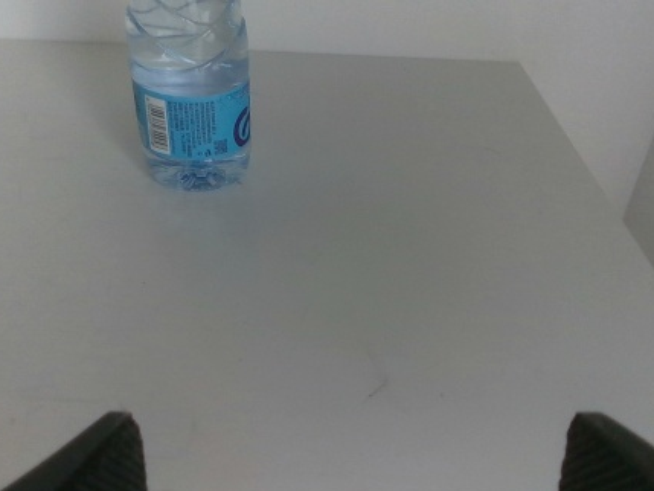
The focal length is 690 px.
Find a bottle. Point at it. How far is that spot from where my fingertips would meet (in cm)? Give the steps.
Where the fingertips would meet: pixel (352, 464), depth ≈ 11.9 cm
Bottle: pixel (186, 32), depth ≈ 36.4 cm
Forward = object depth − fingertip depth = 36.4 − 11.9 = 24.5 cm
Right of the fingertips ≈ -7.2 cm
Down from the fingertips ≈ -16.1 cm
Total distance = √(forward² + right² + down²) = √(24.5² + (-7.2)² + (-16.1)²) = 30.2 cm
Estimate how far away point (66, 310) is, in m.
0.33
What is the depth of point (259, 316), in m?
0.33
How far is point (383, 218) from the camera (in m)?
0.41
